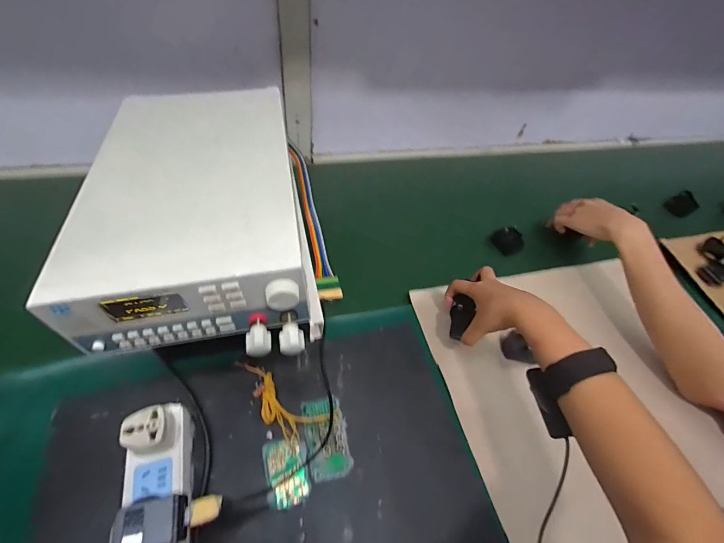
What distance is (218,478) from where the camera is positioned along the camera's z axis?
1.208 ft

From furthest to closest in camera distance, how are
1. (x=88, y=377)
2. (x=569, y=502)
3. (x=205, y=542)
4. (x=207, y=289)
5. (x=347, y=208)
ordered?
(x=347, y=208) → (x=88, y=377) → (x=569, y=502) → (x=205, y=542) → (x=207, y=289)

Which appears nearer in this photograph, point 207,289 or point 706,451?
point 207,289

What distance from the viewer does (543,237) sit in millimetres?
724

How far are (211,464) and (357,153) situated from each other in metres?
0.67

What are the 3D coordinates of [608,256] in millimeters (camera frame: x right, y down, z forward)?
(455, -29, 643)

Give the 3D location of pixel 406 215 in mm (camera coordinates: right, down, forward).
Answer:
(105, -132, 814)

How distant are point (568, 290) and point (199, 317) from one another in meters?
0.58

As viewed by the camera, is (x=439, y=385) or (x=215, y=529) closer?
(x=215, y=529)

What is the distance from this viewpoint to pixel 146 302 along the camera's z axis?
0.975 ft

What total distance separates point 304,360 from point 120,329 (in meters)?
0.21

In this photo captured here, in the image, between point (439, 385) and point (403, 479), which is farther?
point (439, 385)

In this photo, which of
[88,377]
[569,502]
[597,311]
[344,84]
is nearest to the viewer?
[569,502]

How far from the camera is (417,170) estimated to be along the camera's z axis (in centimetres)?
79.5

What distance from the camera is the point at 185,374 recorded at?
1.388ft

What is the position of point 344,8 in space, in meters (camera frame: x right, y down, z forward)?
(-0.030, -0.439, 0.580)

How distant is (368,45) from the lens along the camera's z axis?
2.108 feet

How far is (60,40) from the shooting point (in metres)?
1.06

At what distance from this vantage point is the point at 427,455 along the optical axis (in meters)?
0.40

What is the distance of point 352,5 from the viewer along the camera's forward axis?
0.58m

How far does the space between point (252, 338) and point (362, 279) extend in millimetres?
531

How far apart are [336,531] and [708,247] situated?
834mm

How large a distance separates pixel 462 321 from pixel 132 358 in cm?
42.1
